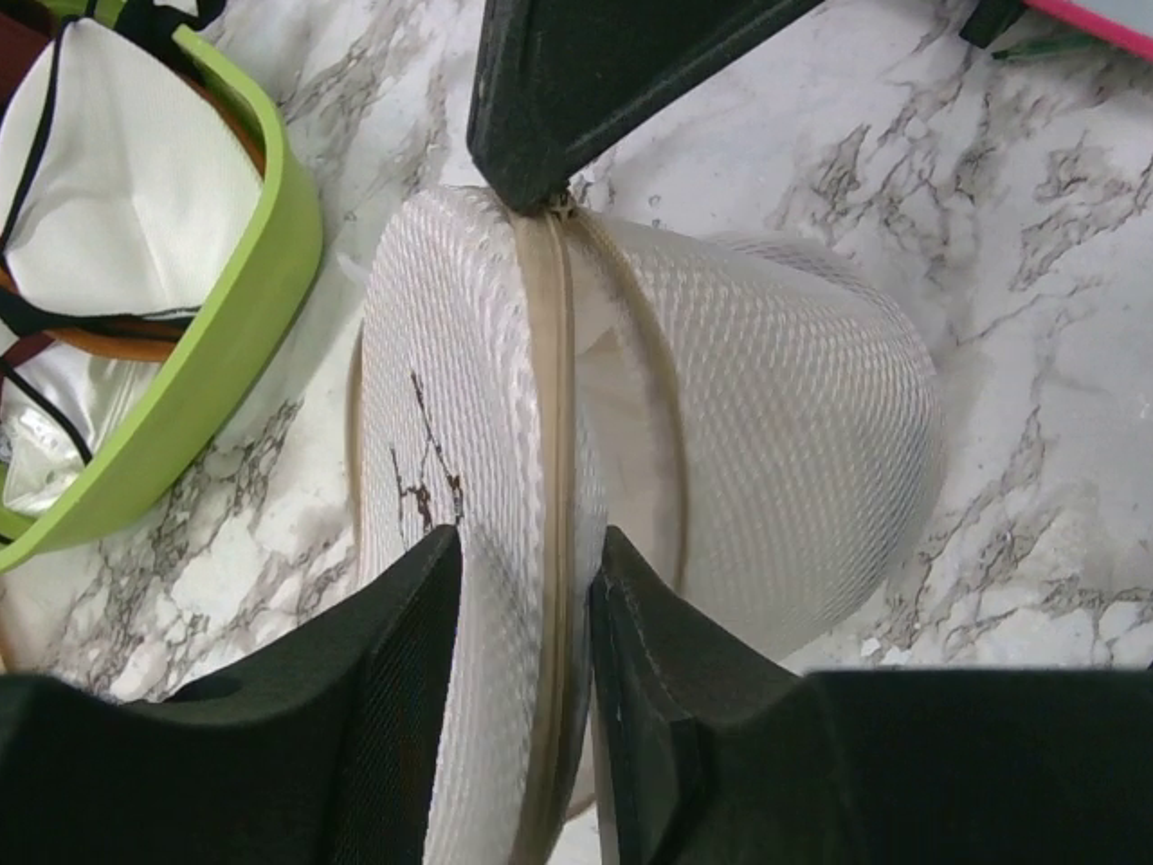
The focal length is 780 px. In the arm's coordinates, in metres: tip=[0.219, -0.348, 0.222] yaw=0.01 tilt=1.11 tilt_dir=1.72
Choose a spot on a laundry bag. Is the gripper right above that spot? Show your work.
Laundry bag: pixel (644, 379)
Going straight down, the gripper lands at: (520, 539)
Gap right in the image ≈ 0.023 m
Gap up in the image ≈ 0.032 m
Image right, in the arm's axes = (cos(yaw), sin(yaw)) = (cos(0.01), sin(0.01)) = (1.000, 0.010)
Image up, in the arm's axes = (-sin(yaw), cos(yaw)) = (-0.010, 1.000)
Move = gap right * image right + gap up * image up = 0.023 * (1.000, 0.010) + 0.032 * (-0.010, 1.000) = (0.023, 0.032) m
New position = tip + move = (0.219, -0.348) + (0.023, 0.032) = (0.242, -0.316) m
Length of the move = sqrt(0.023^2 + 0.032^2) = 0.039 m
Lined up (within 0.02 m)? 0.039 >= 0.02, so no
